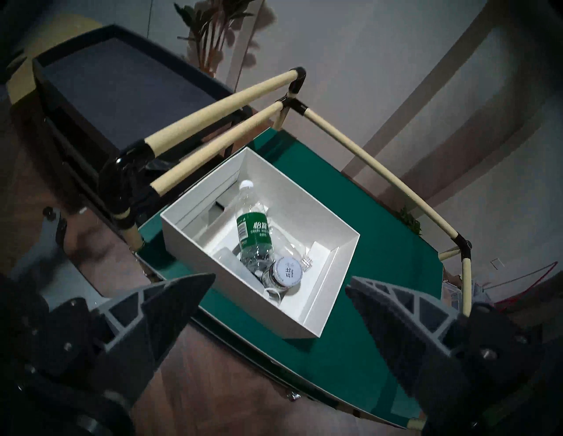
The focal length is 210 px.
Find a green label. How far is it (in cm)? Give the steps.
Location: (253, 230)
Opposite edges: (250, 212), (255, 244)
Apparent size = √((255 - 250)² + (244 - 212)²) = 32 px
Physical size ≈ 6.3 cm
Depth = focal length · physical size / apparent size = 210 · 6.3 / 32 = 41.3 cm
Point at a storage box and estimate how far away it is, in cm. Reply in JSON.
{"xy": [198, 227], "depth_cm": 40.8}
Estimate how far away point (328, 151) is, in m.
1.879
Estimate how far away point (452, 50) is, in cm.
106.8
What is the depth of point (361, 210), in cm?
66.7
